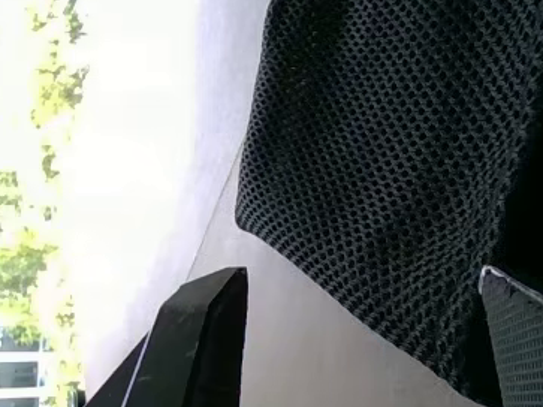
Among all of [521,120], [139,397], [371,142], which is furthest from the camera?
[371,142]

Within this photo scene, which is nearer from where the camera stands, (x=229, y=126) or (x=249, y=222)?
(x=249, y=222)

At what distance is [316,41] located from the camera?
21.2cm

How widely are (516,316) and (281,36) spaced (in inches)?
6.43

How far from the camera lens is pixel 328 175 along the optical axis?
18.5 centimetres

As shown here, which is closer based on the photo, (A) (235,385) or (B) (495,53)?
(A) (235,385)

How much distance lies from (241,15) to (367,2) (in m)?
0.15

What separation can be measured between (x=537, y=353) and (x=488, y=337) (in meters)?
0.03

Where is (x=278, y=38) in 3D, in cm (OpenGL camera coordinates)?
(0.3, 6.1, -22.4)

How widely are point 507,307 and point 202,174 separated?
0.27m

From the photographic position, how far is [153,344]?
0.238ft

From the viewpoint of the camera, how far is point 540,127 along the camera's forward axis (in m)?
0.10

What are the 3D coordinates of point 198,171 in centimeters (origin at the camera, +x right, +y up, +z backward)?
(-4.3, 1.9, -35.6)

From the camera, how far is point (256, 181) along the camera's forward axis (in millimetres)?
215

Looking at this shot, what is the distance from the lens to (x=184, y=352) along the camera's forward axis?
2.77 inches

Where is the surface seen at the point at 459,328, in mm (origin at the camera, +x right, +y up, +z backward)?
(36, -24, -110)

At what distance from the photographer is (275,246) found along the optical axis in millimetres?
198

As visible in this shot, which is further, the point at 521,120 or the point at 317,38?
the point at 317,38

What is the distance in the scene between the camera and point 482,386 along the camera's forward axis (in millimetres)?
104

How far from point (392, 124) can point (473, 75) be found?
31mm

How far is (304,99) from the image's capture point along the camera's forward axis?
8.14 inches

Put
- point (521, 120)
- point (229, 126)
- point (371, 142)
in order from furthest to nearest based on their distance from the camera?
point (229, 126), point (371, 142), point (521, 120)

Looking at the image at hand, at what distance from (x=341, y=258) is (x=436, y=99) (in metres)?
0.05
